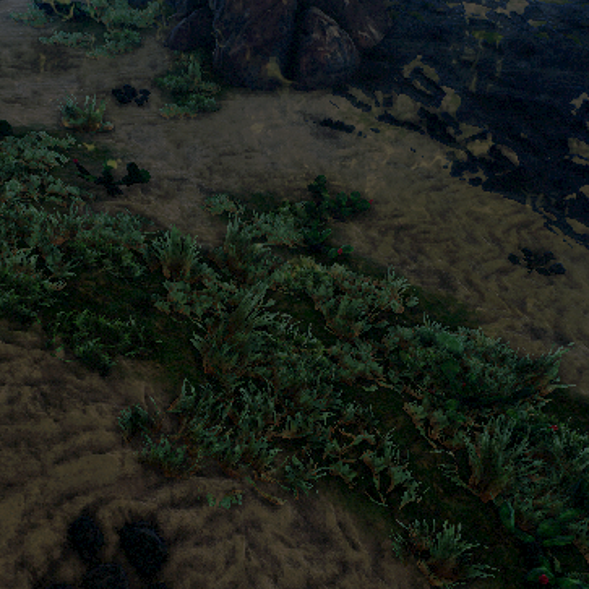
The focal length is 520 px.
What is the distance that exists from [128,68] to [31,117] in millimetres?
3347

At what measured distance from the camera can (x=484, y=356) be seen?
510 centimetres

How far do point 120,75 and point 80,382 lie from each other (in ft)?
27.2

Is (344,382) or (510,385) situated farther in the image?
(510,385)

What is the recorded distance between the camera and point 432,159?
8.95 metres

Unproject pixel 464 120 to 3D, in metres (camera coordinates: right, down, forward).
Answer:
(2.91, -2.90, 9.61)

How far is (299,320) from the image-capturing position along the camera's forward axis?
4763 millimetres

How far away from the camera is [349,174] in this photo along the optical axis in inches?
323

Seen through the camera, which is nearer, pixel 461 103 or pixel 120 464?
pixel 120 464

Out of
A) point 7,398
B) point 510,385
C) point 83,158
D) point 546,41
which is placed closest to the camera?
point 7,398

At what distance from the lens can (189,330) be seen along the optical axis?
4.05m

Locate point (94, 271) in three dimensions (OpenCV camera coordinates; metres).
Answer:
(-1.66, -0.16, 4.31)

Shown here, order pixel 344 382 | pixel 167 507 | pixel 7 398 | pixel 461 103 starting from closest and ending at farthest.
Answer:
1. pixel 167 507
2. pixel 7 398
3. pixel 344 382
4. pixel 461 103

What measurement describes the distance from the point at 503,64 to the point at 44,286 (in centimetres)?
983

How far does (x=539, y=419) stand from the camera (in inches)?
170

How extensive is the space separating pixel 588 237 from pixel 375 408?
18.5 feet

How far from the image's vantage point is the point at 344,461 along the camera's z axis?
3293 millimetres

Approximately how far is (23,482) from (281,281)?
330cm

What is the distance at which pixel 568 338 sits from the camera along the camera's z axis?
6.01 metres

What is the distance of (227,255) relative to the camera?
526cm

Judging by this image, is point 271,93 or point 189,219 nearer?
point 189,219

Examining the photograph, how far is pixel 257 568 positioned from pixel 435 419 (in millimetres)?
2059

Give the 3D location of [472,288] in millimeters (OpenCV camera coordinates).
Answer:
(2131, -29, 6405)
